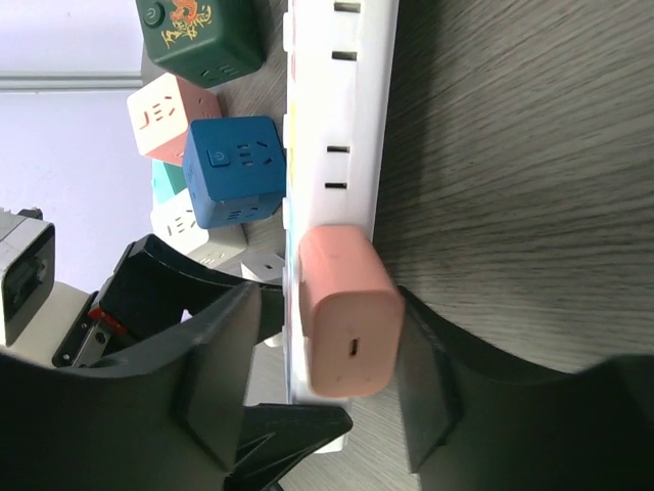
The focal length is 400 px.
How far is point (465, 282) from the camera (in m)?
0.157
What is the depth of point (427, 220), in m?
0.169
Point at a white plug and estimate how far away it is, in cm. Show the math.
Pixel: (215, 246)
Endpoints: (159, 204), (234, 256)
Apparent span = sqrt((234 - 159)^2 + (256 - 204)^2) = 91 px
True span ≈ 8.6 cm
Distance = focal length * true span / apparent span = 400 * 8.6 / 91 = 37.8 cm
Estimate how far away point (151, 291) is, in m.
0.234
